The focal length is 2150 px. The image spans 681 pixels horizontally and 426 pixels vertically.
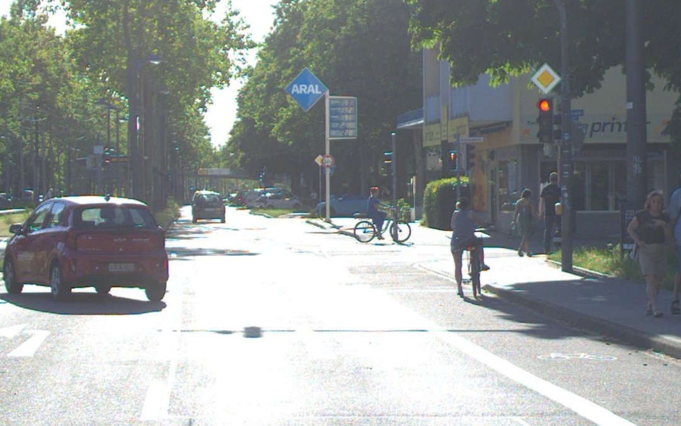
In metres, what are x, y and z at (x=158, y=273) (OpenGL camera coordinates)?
(-2.60, -0.85, -30.69)

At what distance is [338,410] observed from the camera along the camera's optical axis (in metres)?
15.0

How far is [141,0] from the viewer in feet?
251

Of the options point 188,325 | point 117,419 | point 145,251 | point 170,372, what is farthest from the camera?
point 145,251

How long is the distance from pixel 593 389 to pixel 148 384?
3550mm

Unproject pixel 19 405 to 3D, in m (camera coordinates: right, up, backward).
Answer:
(-2.29, -1.36, -15.41)

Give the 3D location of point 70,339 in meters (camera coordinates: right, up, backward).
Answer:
(-2.83, -1.31, -22.60)

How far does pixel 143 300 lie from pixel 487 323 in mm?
6243

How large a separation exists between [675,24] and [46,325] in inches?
1041

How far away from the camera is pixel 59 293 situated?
31653 mm

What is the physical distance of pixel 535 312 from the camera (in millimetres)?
28555

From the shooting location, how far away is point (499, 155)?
7728cm

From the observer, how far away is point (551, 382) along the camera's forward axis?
58.1 ft

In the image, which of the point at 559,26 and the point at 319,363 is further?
the point at 559,26

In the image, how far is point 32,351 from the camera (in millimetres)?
20772

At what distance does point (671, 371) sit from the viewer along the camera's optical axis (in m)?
19.1

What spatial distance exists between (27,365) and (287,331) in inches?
209

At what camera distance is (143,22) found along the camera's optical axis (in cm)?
7846

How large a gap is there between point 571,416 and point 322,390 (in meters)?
2.50

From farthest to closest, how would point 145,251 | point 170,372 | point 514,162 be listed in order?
point 514,162
point 145,251
point 170,372

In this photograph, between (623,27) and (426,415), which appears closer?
(426,415)

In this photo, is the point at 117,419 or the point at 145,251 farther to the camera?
the point at 145,251

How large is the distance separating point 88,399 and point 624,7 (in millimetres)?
26911
